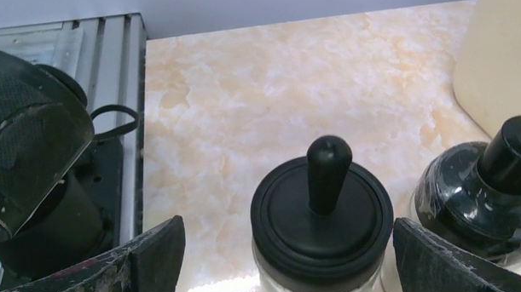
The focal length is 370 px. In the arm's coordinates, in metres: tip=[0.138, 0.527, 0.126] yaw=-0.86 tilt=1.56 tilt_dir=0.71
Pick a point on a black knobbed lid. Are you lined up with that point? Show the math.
Black knobbed lid: pixel (321, 214)
Spot straight below the gripper: (288, 228)
Error right in the picture ≈ 0.013 m
Error up in the picture ≈ 0.005 m
Picture right, in the arm's axes = (cos(yaw), sin(yaw)) = (cos(-0.86), sin(-0.86)) = (0.652, -0.758)
Picture up, in the arm's axes = (-sin(yaw), cos(yaw)) = (0.758, 0.652)
Move = error right × picture right + error up × picture up = 0.013 × (0.652, -0.758) + 0.005 × (0.758, 0.652) = (0.012, -0.007) m
New position = tip + move = (0.138, 0.527) + (0.012, -0.007) = (0.150, 0.520) m
Length of the move = √(0.012² + (-0.007)²) = 0.014 m
Lined up (within 0.02 m)? 0.014 < 0.02, so yes
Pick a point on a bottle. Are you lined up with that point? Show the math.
Bottle: pixel (485, 203)
Spot straight below the gripper: (288, 228)
Error right in the picture ≈ 0.081 m
Error up in the picture ≈ 0.010 m
Picture right, in the arm's axes = (cos(yaw), sin(yaw)) = (cos(-0.86), sin(-0.86)) = (0.652, -0.758)
Picture up, in the arm's axes = (-sin(yaw), cos(yaw)) = (0.758, 0.652)
Move = error right × picture right + error up × picture up = 0.081 × (0.652, -0.758) + 0.010 × (0.758, 0.652) = (0.060, -0.055) m
New position = tip + move = (0.138, 0.527) + (0.060, -0.055) = (0.198, 0.472) m
Length of the move = √(0.060² + (-0.055)²) = 0.081 m
Lined up (within 0.02 m)? 0.081 ≥ 0.02, so no
